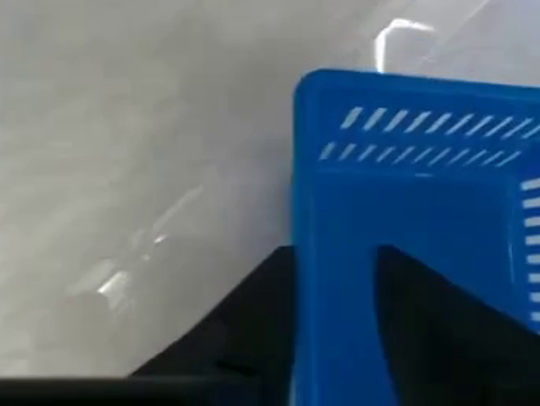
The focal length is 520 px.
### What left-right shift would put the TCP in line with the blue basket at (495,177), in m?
0.053 m right

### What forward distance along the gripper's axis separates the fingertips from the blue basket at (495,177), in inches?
approximately 2.6 in

